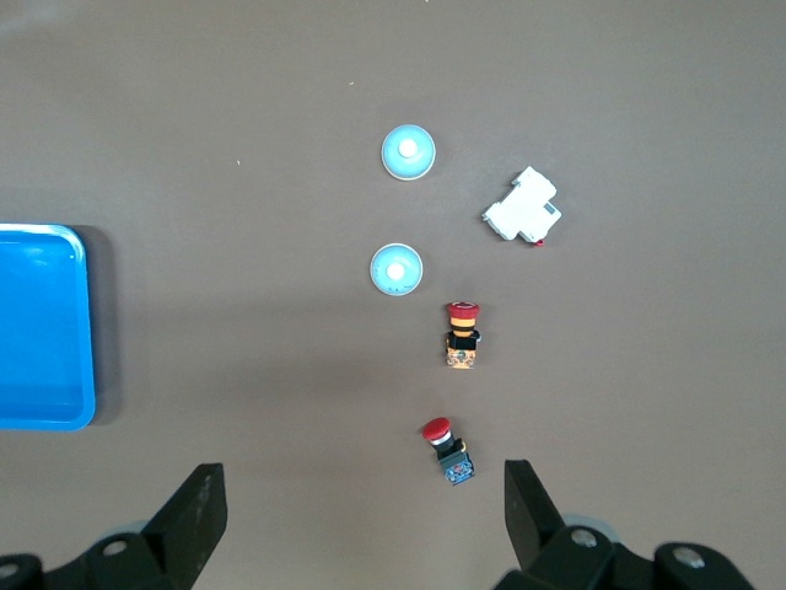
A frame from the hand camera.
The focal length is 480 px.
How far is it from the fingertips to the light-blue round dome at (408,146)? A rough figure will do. around 44 cm
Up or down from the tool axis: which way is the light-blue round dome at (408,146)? up
